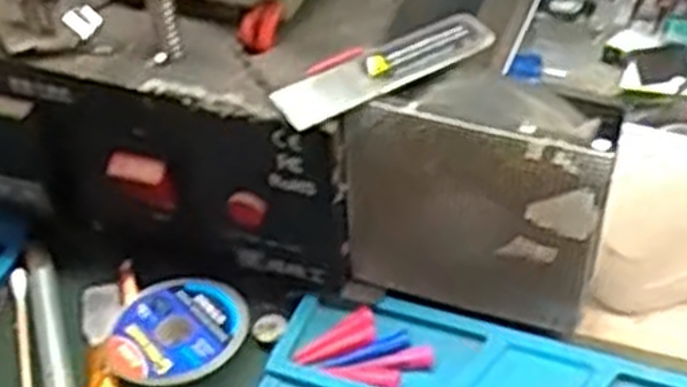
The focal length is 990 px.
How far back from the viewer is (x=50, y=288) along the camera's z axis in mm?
353

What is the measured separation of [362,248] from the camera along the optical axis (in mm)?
328

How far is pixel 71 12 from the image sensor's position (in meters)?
0.31

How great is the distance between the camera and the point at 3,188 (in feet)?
1.14

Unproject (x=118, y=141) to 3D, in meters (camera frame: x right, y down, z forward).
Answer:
(-0.070, -0.016, 0.319)

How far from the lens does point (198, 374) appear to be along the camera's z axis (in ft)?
1.04

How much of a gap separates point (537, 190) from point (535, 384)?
64 millimetres

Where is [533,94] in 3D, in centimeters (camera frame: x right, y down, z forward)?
(5.6, -2.9, 29.0)

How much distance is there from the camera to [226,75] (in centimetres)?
30.3

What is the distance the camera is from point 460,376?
316mm

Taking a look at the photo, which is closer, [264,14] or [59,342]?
[264,14]

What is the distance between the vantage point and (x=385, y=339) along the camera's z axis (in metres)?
0.33

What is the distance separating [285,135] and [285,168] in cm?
1.4

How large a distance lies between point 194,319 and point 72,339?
0.135 ft

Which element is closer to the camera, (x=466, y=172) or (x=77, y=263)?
(x=466, y=172)

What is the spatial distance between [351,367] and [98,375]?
0.08 metres

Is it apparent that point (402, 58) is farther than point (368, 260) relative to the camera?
No

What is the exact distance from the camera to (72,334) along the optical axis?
0.34 meters

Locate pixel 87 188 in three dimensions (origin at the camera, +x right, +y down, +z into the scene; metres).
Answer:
(-0.084, -0.002, 0.339)

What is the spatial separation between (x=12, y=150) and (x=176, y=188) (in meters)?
0.05
